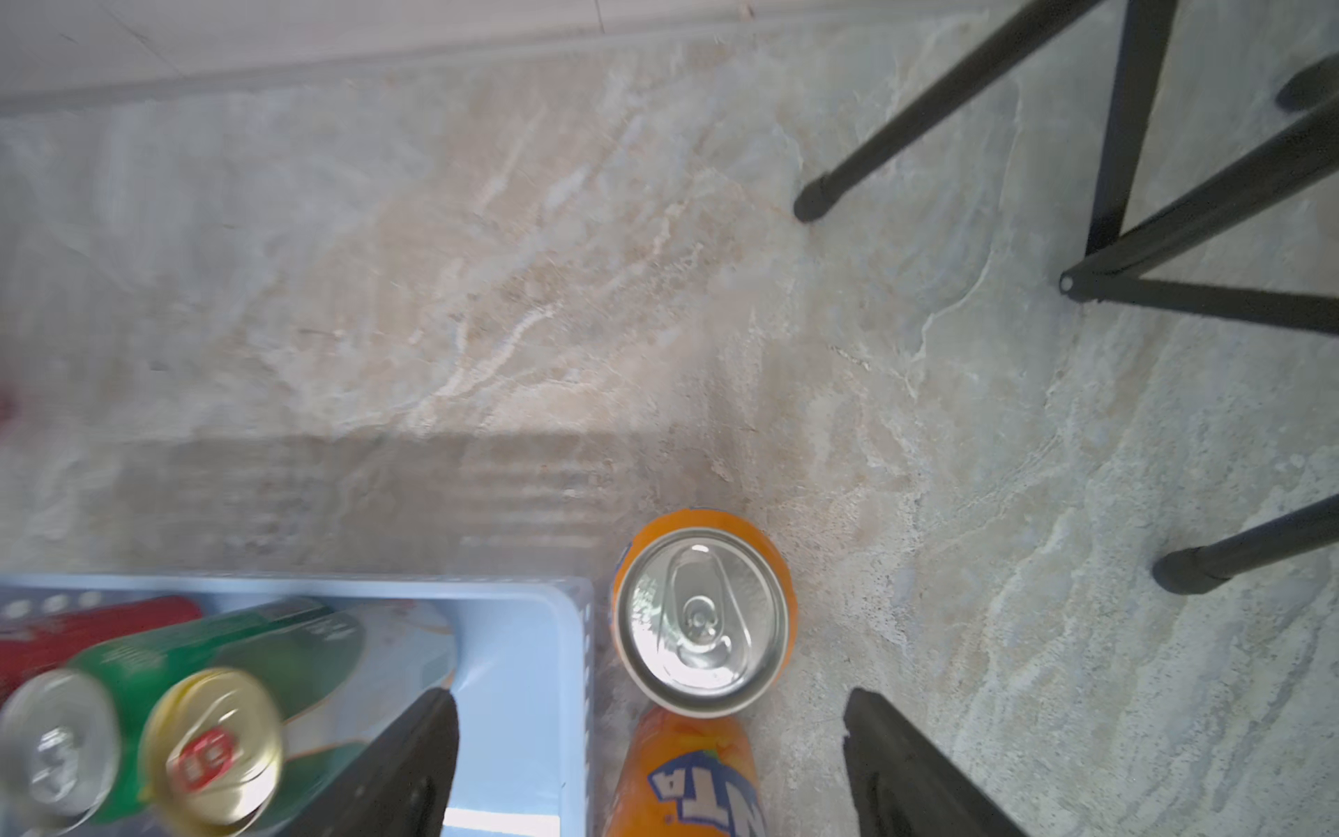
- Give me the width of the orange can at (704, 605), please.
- around 6.0 cm
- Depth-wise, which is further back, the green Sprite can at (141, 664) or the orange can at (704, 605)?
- the green Sprite can
